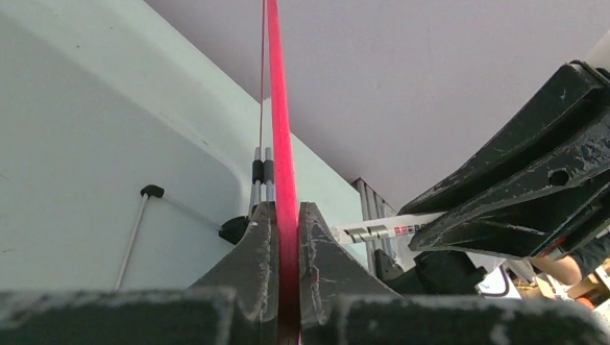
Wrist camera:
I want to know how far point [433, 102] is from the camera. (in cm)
Approximately 86 cm.
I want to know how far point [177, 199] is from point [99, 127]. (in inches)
Approximately 4 in.
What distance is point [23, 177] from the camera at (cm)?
Approximately 36 cm.
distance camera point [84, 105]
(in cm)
Approximately 47 cm.
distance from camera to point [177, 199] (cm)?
Approximately 49 cm.
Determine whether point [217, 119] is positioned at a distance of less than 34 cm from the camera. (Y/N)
N.
